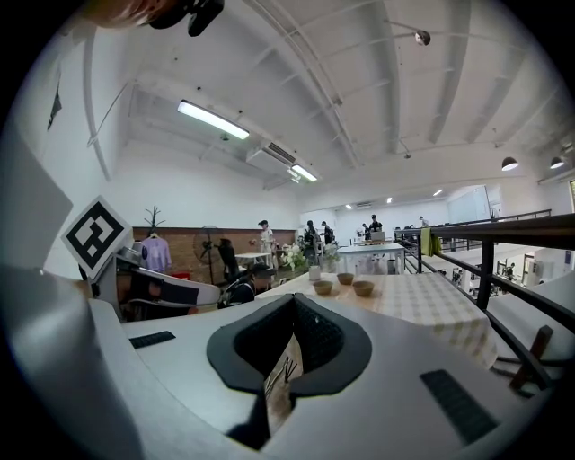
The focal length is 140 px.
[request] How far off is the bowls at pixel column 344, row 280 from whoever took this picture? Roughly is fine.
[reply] The depth of the bowls at pixel column 344, row 280 is 77 centimetres.
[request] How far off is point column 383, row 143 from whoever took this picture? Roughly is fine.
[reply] The depth of point column 383, row 143 is 304 centimetres.
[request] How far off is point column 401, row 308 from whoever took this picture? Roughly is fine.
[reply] The depth of point column 401, row 308 is 40 centimetres.
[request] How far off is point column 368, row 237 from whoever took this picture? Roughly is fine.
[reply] The depth of point column 368, row 237 is 411 centimetres.
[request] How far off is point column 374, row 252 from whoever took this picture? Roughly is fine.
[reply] The depth of point column 374, row 252 is 199 centimetres.
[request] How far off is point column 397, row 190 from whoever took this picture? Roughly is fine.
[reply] The depth of point column 397, row 190 is 346 centimetres.
